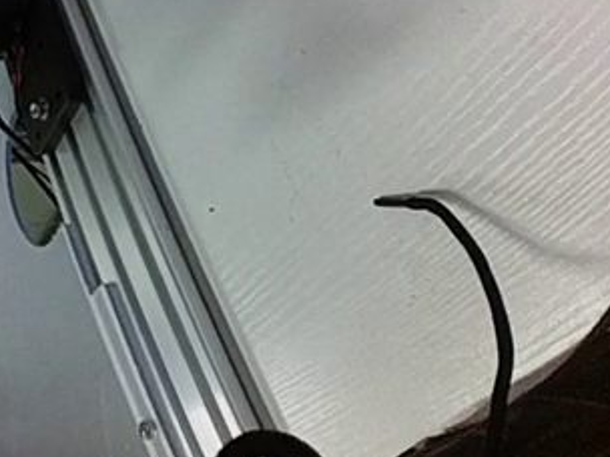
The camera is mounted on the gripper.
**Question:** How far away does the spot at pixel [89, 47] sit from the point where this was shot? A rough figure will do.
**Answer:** The depth is 37 centimetres.

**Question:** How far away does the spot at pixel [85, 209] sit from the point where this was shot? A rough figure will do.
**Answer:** The depth is 39 centimetres.

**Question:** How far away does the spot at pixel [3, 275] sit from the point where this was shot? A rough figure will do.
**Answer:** The depth is 51 centimetres.

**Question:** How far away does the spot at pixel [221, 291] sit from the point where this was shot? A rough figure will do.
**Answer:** The depth is 32 centimetres.

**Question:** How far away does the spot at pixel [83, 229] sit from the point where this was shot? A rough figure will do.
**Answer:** The depth is 39 centimetres.

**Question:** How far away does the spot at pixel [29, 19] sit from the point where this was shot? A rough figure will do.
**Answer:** The depth is 39 centimetres.

